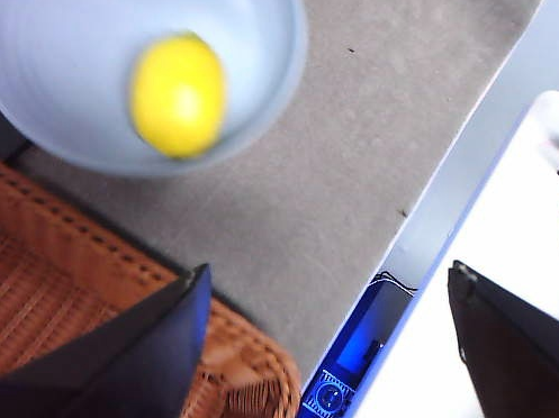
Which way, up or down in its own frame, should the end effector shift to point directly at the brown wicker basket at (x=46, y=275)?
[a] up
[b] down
[b] down
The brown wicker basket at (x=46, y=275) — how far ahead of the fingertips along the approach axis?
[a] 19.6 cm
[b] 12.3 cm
[a] 19.6 cm
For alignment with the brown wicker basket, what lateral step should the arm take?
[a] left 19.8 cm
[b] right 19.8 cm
[a] left 19.8 cm
